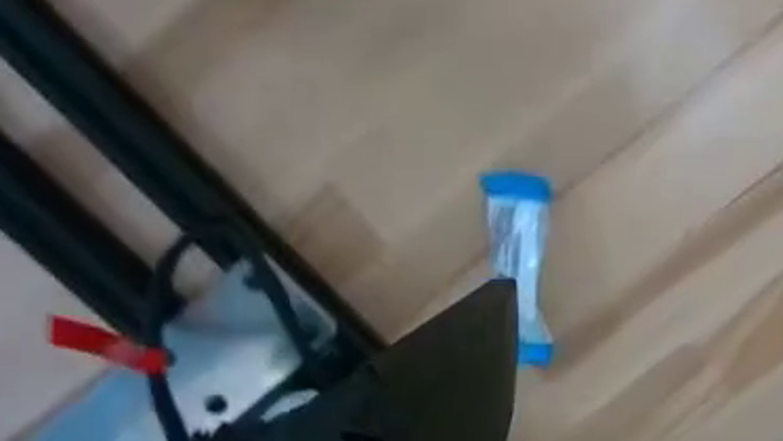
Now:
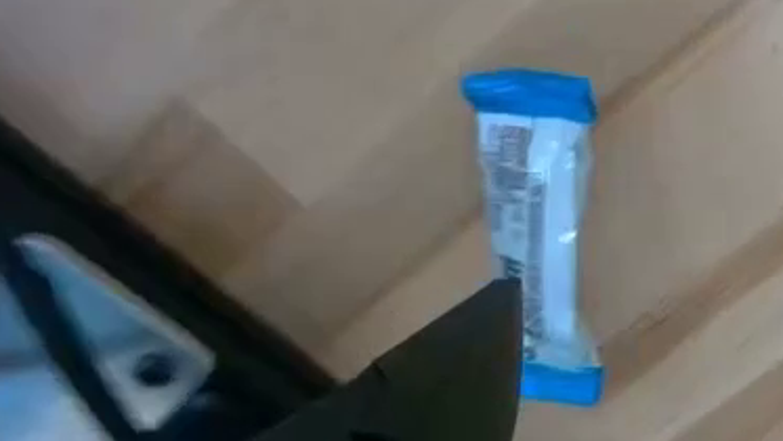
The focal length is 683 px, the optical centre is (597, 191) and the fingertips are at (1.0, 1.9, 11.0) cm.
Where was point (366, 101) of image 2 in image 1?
[428, 188]
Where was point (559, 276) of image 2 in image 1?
[528, 286]
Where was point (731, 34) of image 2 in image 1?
[631, 154]
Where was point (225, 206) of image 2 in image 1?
[346, 245]
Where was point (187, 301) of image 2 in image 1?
[324, 299]
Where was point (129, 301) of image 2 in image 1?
[303, 292]
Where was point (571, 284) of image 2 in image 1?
[535, 292]
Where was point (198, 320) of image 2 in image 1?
[329, 309]
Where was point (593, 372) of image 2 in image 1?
[546, 345]
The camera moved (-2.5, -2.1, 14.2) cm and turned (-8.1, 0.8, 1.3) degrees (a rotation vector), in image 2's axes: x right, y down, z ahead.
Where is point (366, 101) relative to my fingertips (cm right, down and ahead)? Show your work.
Match in image 1: (428, 188)
Lens distortion: small
Corrected for the turn = (428, 188) rotated by (8.1, -0.8, -1.3) degrees = (415, 95)
Disparity in x = 415 - 366 = 49 px
Pixels from centre = 415 - 597 = -182 px
Depth = (focal length * move right - pixels from centre * move ahead) / disparity = (683 * (-2.5) - (-182) * 14.2) / 49 = (-1707.5 - (-2584.4)) / 49 = 876.9 / 49 = 17.9 cm
Right of the camera = (x - centre x) * depth / focal length = (366 - 597) * 17.9 / 683 = -6.1 cm
Down from the camera = (y - centre y) * depth / focal length = (101 - 191) * 17.9 / 683 = -2.4 cm
From the fingertips = (right, down, depth) - fingertips = (-6.1, -2.4, 17.9) - (1.0, 1.9, 11.0) = (-7.1, -4.3, 6.9) cm
Is that point where the fingertips would close? no
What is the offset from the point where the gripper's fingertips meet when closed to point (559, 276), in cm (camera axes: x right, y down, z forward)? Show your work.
Match in image 1: (528, 286)
Lens distortion: small
Corrected for the turn = (528, 286) rotated by (8.1, -0.8, -1.3) degrees = (520, 191)
Disparity in y = 191 - 276 = -85 px
Pixels from centre = 191 - 191 = 0 px
Depth = (focal length * move down - pixels from centre * move ahead) / disparity = (683 * (-2.1) - 0 * 14.2) / (-85) = (-1434.3 - 0) / (-85) = -1434.3 / (-85) = 16.9 cm
Right of the camera = (x - centre x) * depth / focal length = (559 - 597) * 16.9 / 683 = -0.9 cm
Down from the camera = (y - centre y) * depth / focal length = (276 - 191) * 16.9 / 683 = 2.1 cm
From the fingertips = (right, down, depth) - fingertips = (-0.9, 2.1, 16.9) - (1.0, 1.9, 11.0) = (-1.9, 0.2, 5.9) cm
Is that point where the fingertips would close? no
